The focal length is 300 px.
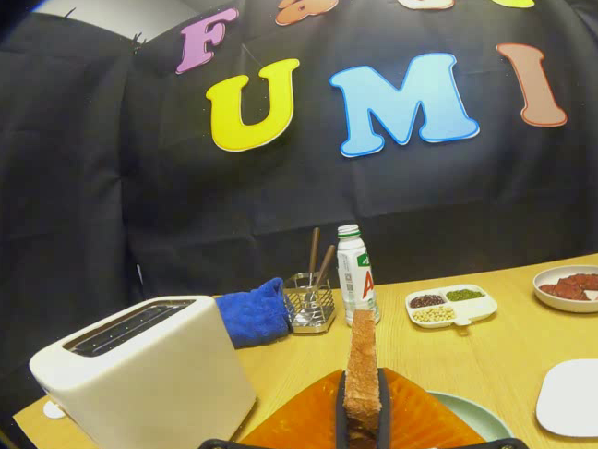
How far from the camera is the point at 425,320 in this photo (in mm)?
455

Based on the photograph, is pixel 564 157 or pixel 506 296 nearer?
pixel 506 296

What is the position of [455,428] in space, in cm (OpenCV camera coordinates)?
(4.6, 7.4, 6.5)

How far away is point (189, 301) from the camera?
0.306 m

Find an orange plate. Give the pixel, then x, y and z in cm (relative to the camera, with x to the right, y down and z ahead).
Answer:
(304, 421), at (-0.2, 7.6, 8.3)

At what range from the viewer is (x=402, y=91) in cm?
68.4

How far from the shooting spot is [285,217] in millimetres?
816

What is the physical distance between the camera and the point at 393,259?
2.376ft

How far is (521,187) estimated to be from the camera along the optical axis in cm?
59.1

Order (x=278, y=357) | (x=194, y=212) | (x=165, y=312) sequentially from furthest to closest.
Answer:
(x=194, y=212), (x=278, y=357), (x=165, y=312)

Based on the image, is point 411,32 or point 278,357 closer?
point 278,357

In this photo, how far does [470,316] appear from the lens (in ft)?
1.386

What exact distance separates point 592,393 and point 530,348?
0.477ft

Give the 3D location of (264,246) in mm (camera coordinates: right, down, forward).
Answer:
(-98, 68, 841)

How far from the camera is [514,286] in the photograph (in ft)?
1.715

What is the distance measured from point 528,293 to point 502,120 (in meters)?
0.489

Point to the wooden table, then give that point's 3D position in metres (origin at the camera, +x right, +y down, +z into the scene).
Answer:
[498,352], at (0.263, 0.196, 0.305)

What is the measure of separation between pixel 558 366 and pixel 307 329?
1.394 ft

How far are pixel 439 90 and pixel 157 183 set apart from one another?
2.995 feet
